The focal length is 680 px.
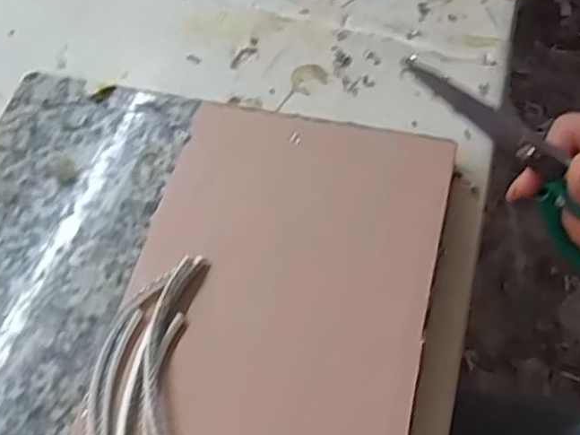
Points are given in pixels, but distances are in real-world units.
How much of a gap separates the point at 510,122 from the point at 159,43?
0.268 meters

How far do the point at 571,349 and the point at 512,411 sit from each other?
0.688m

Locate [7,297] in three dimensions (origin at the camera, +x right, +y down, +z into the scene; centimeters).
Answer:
(-14.8, 4.1, 38.1)

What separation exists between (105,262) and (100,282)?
0.012 metres

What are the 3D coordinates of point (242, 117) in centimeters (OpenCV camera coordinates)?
(-2.8, -6.3, 41.8)

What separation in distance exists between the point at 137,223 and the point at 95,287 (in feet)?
0.134

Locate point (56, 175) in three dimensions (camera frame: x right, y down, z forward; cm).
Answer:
(-13.5, -2.6, 41.2)

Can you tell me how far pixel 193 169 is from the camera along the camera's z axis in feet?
1.327

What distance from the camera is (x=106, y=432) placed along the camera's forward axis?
1.097 ft

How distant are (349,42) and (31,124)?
21.2 cm

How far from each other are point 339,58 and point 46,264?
225mm

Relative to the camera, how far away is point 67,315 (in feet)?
1.221

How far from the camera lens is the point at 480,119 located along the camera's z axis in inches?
12.52

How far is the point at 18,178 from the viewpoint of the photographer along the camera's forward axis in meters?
0.414

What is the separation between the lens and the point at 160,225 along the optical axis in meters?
0.390

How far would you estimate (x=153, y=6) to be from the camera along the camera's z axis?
495mm

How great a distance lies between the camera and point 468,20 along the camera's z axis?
18.32 inches

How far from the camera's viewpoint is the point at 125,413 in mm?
340
